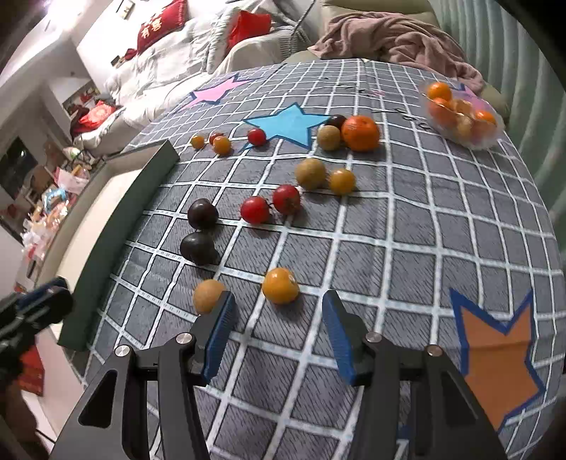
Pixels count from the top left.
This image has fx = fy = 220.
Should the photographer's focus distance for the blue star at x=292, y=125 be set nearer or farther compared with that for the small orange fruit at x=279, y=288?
Farther
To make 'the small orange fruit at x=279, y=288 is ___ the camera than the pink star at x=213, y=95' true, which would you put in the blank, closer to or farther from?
Closer to
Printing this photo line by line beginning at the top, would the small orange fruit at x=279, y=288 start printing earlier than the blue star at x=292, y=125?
No
